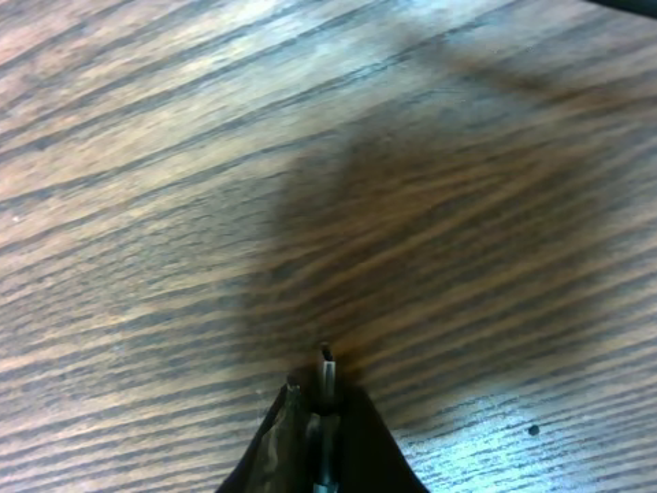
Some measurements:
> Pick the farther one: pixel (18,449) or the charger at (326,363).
Between the charger at (326,363) and pixel (18,449), the one that lies farther from the camera is pixel (18,449).
